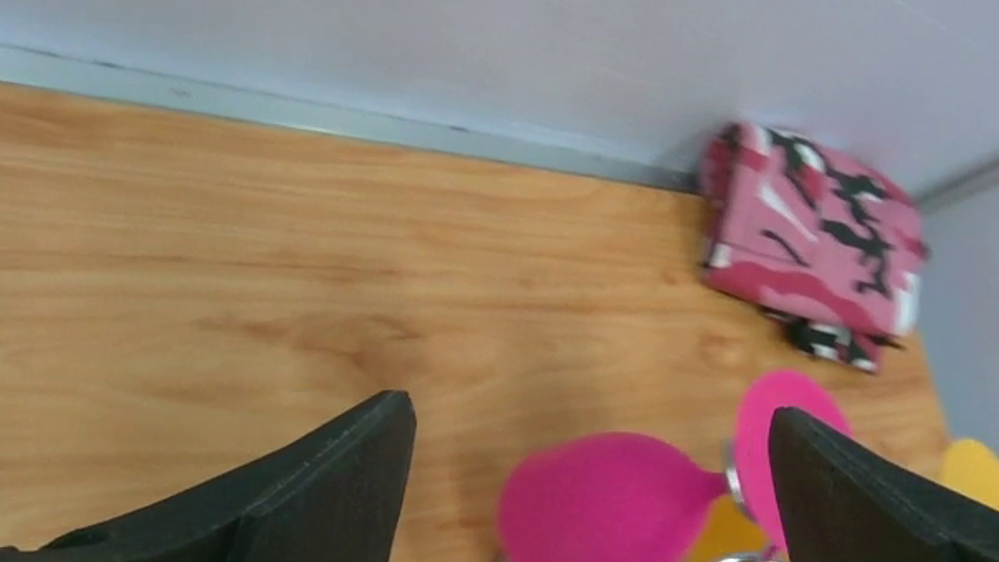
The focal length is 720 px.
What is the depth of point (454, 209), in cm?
51.2
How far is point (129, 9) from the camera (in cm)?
38.3
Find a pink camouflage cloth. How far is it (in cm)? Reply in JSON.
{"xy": [812, 238], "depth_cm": 65.5}
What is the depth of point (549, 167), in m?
0.595
